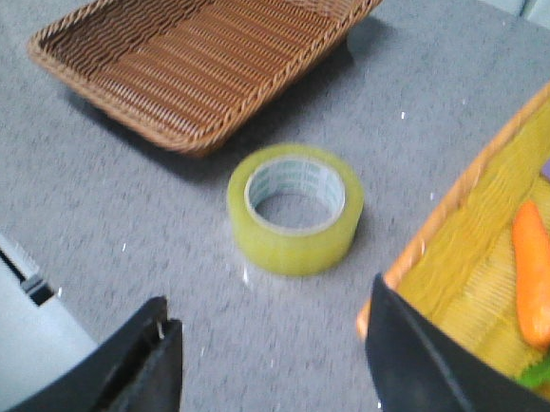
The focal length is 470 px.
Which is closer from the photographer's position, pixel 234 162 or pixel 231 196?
pixel 231 196

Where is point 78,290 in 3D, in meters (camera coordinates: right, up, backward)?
(-0.160, -0.068, -0.379)

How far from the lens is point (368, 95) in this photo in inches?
20.47

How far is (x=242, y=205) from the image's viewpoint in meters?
0.373

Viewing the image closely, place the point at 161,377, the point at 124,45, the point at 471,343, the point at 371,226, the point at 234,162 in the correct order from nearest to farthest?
1. the point at 161,377
2. the point at 471,343
3. the point at 371,226
4. the point at 234,162
5. the point at 124,45

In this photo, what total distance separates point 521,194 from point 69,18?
47.3cm

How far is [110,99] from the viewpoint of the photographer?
0.415m

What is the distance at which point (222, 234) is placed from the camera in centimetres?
41.3

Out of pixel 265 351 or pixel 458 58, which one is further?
pixel 458 58

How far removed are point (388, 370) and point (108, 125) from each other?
451 mm

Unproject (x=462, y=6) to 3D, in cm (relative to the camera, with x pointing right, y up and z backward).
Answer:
(24.7, 26.4, -62.8)

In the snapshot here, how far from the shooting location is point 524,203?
1.347 feet

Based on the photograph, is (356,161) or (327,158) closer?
(327,158)

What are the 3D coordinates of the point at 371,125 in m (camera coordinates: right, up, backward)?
(0.102, 0.084, -0.494)

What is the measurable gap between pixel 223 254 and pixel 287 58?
0.846 feet

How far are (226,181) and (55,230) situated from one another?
0.520ft

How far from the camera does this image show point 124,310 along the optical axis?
0.369 m

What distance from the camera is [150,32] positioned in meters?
0.553

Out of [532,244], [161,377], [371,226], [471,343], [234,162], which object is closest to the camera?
[161,377]

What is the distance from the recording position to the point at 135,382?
0.274 ft

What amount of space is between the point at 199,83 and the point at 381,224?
251 mm

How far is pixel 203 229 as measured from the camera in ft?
1.365

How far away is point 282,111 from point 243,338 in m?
0.251
